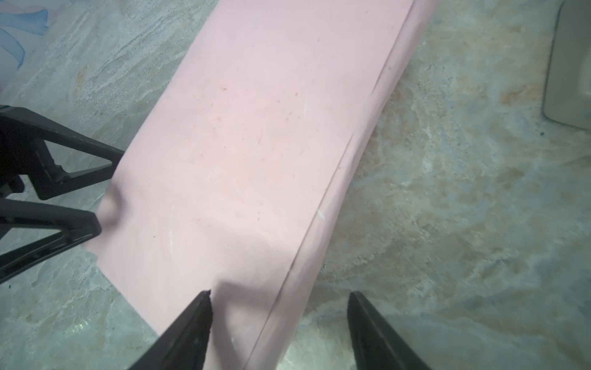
- Pick the nearer of the surface at (144,146) and the surface at (117,142). Use a full sentence.
- From the camera's viewpoint, the closer of the surface at (144,146) and the surface at (117,142) is the surface at (144,146).
- Give the depth of the surface at (192,53) relative to the camera. Use a full sentence.
- Measured from the camera, the surface at (192,53) is 15.1 centimeters away.
- I want the one farther from the camera, the surface at (143,240) or the surface at (35,109). Use a full sentence.
- Ranking the surface at (143,240) and the surface at (35,109) by depth, the farther comes out as the surface at (35,109).
